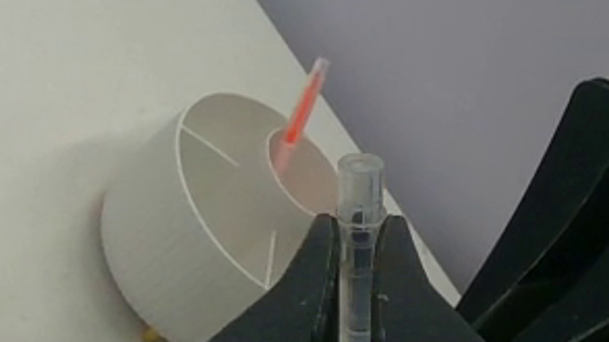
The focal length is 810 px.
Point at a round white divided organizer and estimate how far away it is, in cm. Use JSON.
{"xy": [191, 177], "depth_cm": 46.6}
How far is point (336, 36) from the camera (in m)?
0.83
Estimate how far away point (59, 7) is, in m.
0.57
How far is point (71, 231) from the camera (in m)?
0.47
